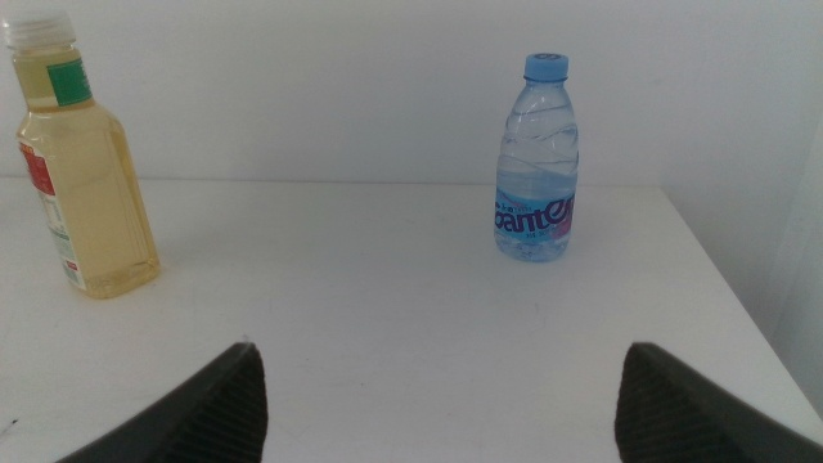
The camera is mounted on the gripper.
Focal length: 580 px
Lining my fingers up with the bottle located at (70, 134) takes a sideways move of 0.236 m to the left.
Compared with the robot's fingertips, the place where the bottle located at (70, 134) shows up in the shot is higher.
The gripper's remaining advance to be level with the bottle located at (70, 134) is 0.288 m.
